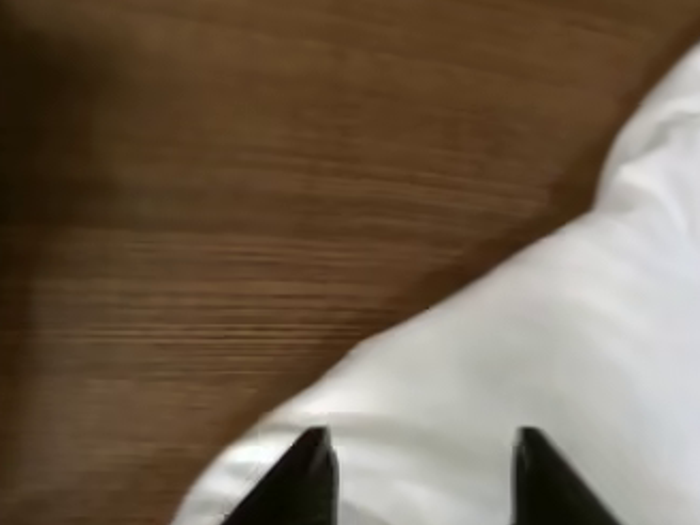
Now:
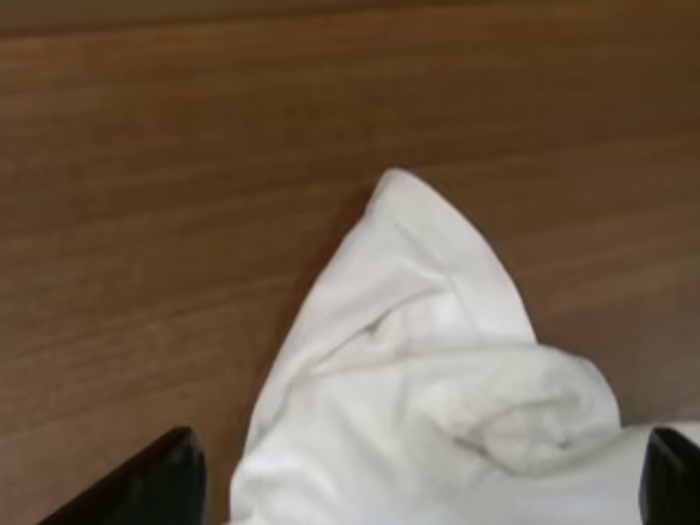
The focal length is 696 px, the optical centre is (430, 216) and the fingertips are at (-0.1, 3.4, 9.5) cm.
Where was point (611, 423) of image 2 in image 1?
out of view
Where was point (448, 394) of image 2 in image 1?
out of view
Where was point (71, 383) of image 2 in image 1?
[480, 41]
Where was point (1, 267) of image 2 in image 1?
out of view
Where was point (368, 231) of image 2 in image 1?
out of view
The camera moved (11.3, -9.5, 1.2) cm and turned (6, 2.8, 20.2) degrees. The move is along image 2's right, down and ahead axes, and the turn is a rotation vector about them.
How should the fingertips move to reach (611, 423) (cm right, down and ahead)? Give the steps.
Same point in image 1: out of view, so can't triangulate
Depth ≈ 28.6 cm
Right of the camera = (x − centre x) × depth ÷ focal length = (611 − 430) × 28.6 ÷ 696 = 7.4 cm
Down from the camera = (y − centre y) × depth ÷ focal length = (423 − 216) × 28.6 ÷ 696 = 8.5 cm
Offset = (right, down, depth) − fingertips = (7.4, 8.5, 28.6) − (-0.1, 3.4, 9.5) = (7.5, 5.1, 19.1) cm
Is that point where the fingertips would close? no
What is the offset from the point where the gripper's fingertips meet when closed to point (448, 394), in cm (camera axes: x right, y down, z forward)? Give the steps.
Same point in image 1: out of view, so can't triangulate
Depth ≈ 27.3 cm
Right of the camera = (x − centre x) × depth ÷ focal length = (448 − 430) × 27.3 ÷ 696 = 0.7 cm
Down from the camera = (y − centre y) × depth ÷ focal length = (394 − 216) × 27.3 ÷ 696 = 7.0 cm
Offset = (right, down, depth) − fingertips = (0.7, 7.0, 27.3) − (-0.1, 3.4, 9.5) = (0.8, 3.6, 17.8) cm
Is that point where the fingertips would close? no
